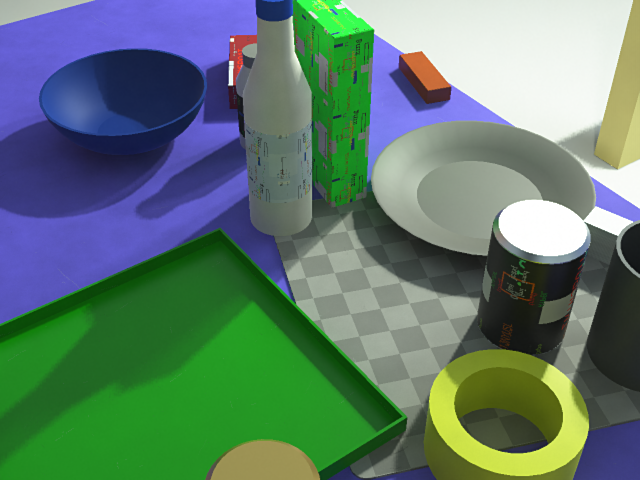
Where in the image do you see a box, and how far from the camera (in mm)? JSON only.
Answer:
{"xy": [336, 94], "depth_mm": 778}

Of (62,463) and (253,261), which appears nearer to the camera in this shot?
(62,463)

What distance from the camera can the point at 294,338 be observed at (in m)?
0.728

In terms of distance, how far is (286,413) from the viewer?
0.669 meters

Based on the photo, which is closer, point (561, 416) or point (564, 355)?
point (561, 416)

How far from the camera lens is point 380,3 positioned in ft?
10.608

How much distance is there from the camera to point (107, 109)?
988 millimetres

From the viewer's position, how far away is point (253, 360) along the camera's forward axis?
27.92 inches

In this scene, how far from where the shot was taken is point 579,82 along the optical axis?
2.815 metres

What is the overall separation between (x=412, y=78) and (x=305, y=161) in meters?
0.301

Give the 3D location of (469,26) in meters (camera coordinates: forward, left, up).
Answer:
(3.100, -0.529, 0.756)

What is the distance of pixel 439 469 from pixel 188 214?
37.1cm

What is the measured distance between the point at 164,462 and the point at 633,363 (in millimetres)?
363

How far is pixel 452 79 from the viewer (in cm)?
282.6

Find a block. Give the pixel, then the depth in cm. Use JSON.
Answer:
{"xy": [424, 77], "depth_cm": 102.0}

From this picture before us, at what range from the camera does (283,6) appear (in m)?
0.695

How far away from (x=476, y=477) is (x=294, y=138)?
328mm

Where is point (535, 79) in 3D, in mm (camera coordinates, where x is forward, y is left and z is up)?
(2828, -696, 518)
